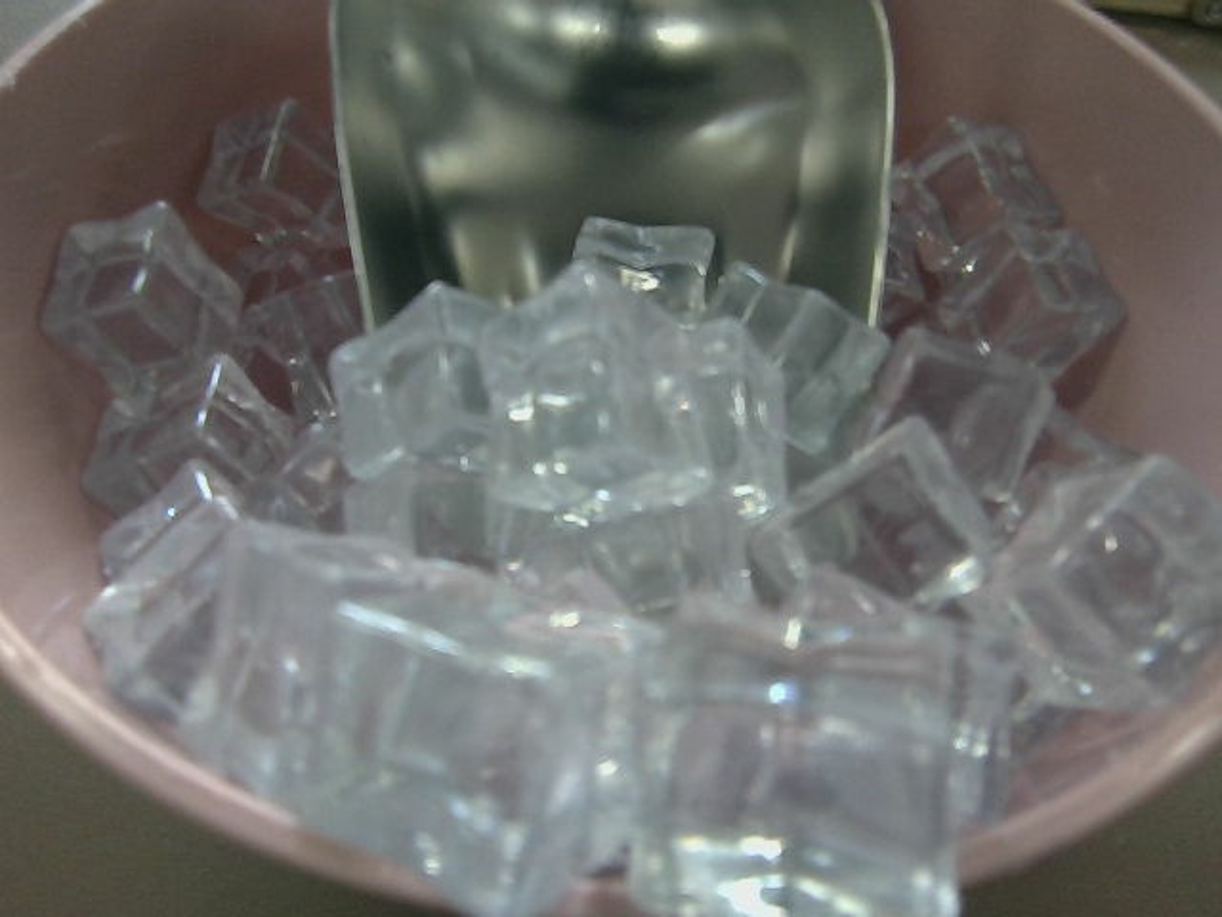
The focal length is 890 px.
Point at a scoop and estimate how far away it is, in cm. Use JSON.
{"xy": [499, 123], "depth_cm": 17.6}
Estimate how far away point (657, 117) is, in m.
0.180
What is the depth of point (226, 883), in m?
0.168
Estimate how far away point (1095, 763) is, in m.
0.105
